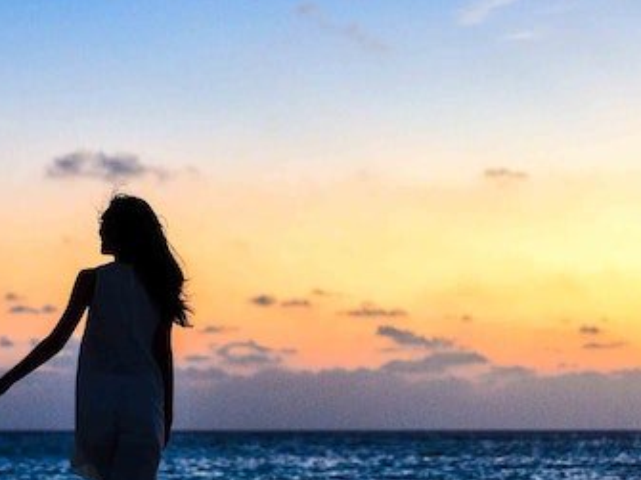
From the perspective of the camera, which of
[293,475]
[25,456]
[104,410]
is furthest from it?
[25,456]

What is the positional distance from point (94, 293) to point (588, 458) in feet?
202

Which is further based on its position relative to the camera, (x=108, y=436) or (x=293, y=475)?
(x=293, y=475)

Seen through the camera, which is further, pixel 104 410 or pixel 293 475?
pixel 293 475

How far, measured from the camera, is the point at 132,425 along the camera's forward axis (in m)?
6.58

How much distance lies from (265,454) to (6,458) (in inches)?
571

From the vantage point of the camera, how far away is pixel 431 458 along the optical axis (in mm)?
64297

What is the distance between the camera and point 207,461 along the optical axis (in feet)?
181

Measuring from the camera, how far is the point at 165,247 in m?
6.76

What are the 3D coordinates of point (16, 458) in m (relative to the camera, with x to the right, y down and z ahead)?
(-13.50, 9.69, 60.82)

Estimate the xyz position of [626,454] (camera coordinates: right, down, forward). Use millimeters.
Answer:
(15767, 11085, 72781)

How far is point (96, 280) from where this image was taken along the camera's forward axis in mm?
6638

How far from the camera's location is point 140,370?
6.64 m

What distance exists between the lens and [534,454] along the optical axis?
234 ft

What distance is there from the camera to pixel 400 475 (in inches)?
1693

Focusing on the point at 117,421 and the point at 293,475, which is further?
the point at 293,475

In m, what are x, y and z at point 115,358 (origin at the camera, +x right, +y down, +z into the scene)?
(-0.98, 0.57, 6.61)

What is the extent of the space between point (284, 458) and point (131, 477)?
57466mm

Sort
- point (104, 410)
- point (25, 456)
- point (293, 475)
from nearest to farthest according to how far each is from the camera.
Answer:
1. point (104, 410)
2. point (293, 475)
3. point (25, 456)

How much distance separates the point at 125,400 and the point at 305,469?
42.5 m

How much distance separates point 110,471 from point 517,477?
37208mm

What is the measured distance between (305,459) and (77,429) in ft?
181

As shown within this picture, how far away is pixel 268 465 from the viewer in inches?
2044
